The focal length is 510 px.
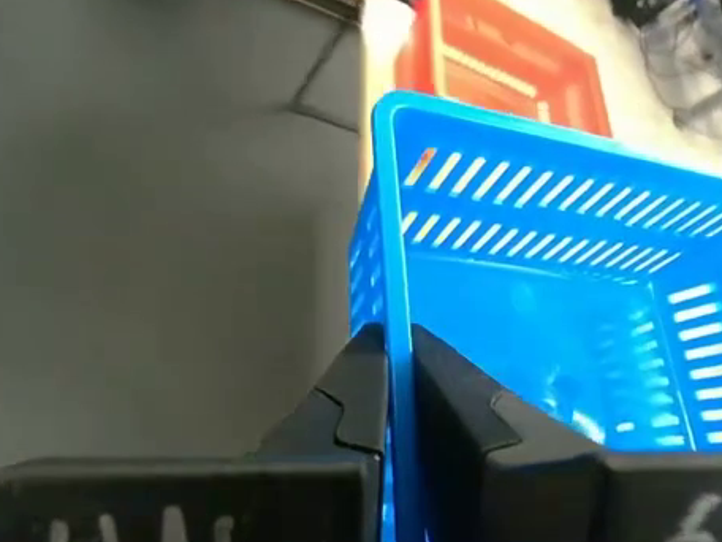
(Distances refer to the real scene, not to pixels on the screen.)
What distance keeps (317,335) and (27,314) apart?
0.20 metres

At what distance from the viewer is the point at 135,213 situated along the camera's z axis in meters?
0.39

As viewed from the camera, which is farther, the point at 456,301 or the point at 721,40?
the point at 721,40

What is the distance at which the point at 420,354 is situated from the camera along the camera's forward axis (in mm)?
91

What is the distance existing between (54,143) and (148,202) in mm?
76

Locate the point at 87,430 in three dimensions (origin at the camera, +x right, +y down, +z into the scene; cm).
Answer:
(-17.2, 10.0, 32.2)

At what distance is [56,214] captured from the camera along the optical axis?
356mm

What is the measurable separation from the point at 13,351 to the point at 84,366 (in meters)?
0.04

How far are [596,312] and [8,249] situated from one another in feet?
1.15

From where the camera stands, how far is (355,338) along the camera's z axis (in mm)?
97

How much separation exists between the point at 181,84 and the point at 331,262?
201 mm

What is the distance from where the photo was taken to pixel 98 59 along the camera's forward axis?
1.354ft

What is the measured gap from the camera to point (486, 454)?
0.200 feet

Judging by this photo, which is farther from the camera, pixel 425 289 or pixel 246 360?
pixel 246 360

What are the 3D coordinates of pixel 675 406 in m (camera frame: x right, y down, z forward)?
(0.128, 0.055, 0.212)

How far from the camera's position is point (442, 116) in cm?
13.8

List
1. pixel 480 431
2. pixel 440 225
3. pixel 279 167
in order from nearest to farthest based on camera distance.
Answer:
pixel 480 431 → pixel 440 225 → pixel 279 167

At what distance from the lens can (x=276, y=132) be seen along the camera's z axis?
1.559 ft

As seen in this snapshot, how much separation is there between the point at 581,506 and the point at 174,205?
1.321 ft

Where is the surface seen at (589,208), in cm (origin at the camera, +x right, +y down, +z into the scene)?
(8.1, -2.2, 18.3)

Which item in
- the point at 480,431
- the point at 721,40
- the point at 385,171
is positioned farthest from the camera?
the point at 721,40

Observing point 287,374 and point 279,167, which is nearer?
point 287,374

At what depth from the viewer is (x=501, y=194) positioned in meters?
0.17
